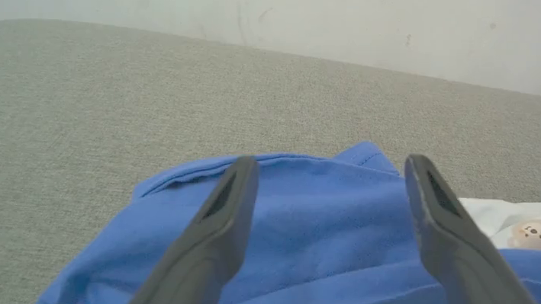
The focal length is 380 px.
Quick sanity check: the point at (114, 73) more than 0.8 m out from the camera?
No
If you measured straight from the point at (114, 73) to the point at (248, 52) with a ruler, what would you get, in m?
The distance from the point at (114, 73) to the point at (248, 52) is 0.137 m.
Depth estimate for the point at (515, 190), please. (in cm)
In camera coordinates, the point at (515, 190) has a depth of 24.8 cm.
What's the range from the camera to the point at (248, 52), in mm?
Seen from the camera, the point at (248, 52) lies at a depth of 424 mm.
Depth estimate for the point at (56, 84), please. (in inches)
The estimated depth of the point at (56, 84) from the camera is 13.0 in.
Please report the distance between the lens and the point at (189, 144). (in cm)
In this image, the depth of the point at (189, 144) is roughly 27.1 cm.
